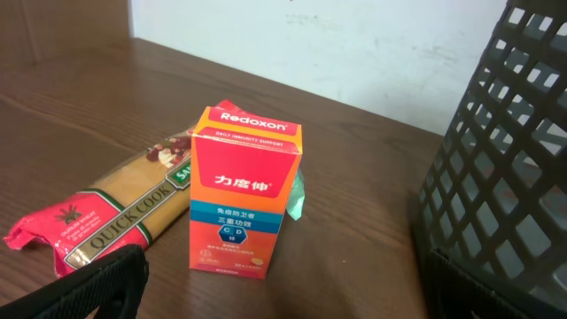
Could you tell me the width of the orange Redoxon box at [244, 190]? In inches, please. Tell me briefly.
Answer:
Side to side, the width of the orange Redoxon box at [244, 190] is about 2.6 in.
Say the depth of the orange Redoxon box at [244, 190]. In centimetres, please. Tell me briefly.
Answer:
The camera sees the orange Redoxon box at [244, 190] at a depth of 19.6 cm.
